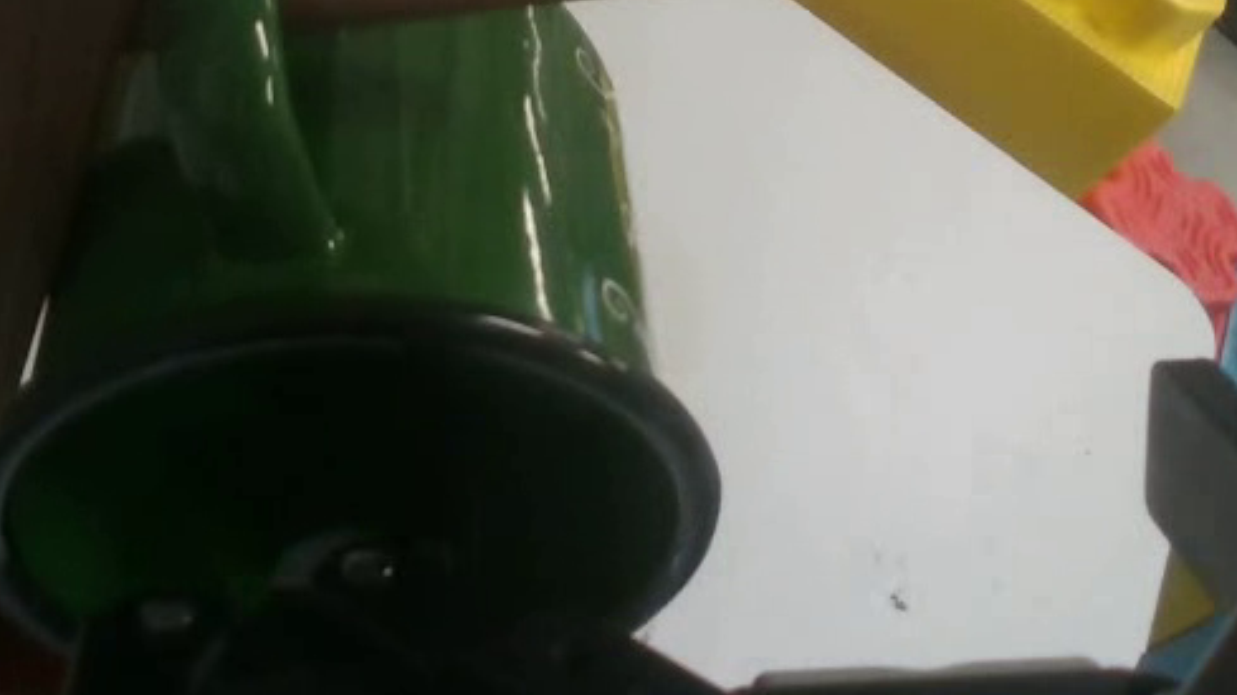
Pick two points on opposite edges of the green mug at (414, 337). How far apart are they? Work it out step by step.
True size ≈ 8.0 cm
Edges: (77, 219), (704, 439)
Size in pixels = √((704 − 77)² + (439 − 219)²) = 664 px
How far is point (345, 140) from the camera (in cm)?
17.8
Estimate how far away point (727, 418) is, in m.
0.507
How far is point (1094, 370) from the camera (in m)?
0.591
